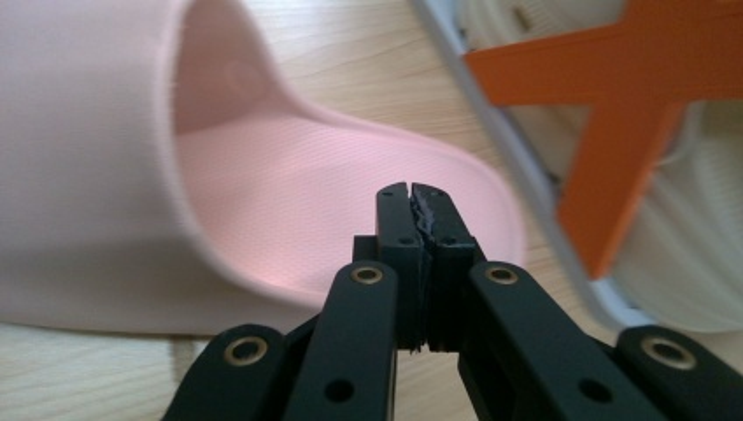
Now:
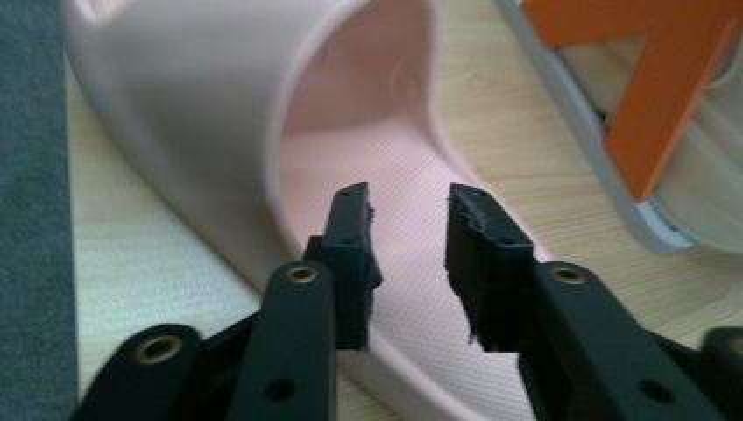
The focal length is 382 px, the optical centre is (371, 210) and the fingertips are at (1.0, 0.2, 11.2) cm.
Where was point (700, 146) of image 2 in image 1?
[653, 228]
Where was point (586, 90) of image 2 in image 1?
[535, 150]
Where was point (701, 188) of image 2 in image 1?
[657, 269]
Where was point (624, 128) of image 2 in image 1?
[576, 196]
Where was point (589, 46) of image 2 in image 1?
[535, 107]
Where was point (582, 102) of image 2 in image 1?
[531, 163]
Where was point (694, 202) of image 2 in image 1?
[653, 283]
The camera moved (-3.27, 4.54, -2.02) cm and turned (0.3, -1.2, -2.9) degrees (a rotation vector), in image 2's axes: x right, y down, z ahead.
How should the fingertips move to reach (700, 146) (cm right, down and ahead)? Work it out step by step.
In image 1: (653, 228)
Lens distortion: small
Corrected for the turn = (653, 228) rotated by (-0.3, 1.2, 2.9) degrees = (664, 245)
Shift in y = 245 - 146 = 99 px
Pixels from centre = 245 - 210 = 35 px
Depth = (focal length * move down - pixels from centre * move ahead) / shift = (382 * 4.54 - 35 * (-2.02)) / 99 = (1734.28 - (-70.7)) / 99 = 1804.98 / 99 = 18.2 cm
Right of the camera = (x - centre x) * depth / focal length = (700 - 371) * 18.2 / 382 = 15.7 cm
Down from the camera = (y - centre y) * depth / focal length = (146 - 210) * 18.2 / 382 = -3.0 cm
Offset = (right, down, depth) - fingertips = (15.7, -3.0, 18.2) - (1.0, 0.2, 11.2) = (14.7, -3.2, 7.0) cm
Between the fingers? no
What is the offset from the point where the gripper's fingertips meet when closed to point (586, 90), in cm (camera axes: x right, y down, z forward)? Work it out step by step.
In image 1: (535, 150)
Lens distortion: small
Corrected for the turn = (535, 150) rotated by (-0.3, 1.2, 2.9) degrees = (547, 160)
Shift in y = 160 - 90 = 70 px
Pixels from centre = 160 - 210 = -50 px
Depth = (focal length * move down - pixels from centre * move ahead) / shift = (382 * 4.54 - (-50) * (-2.02)) / 70 = (1734.28 - 101) / 70 = 1633.28 / 70 = 23.3 cm
Right of the camera = (x - centre x) * depth / focal length = (586 - 371) * 23.3 / 382 = 13.1 cm
Down from the camera = (y - centre y) * depth / focal length = (90 - 210) * 23.3 / 382 = -7.3 cm
Offset = (right, down, depth) - fingertips = (13.1, -7.3, 23.3) - (1.0, 0.2, 11.2) = (12.1, -7.5, 12.1) cm
Between the fingers? no
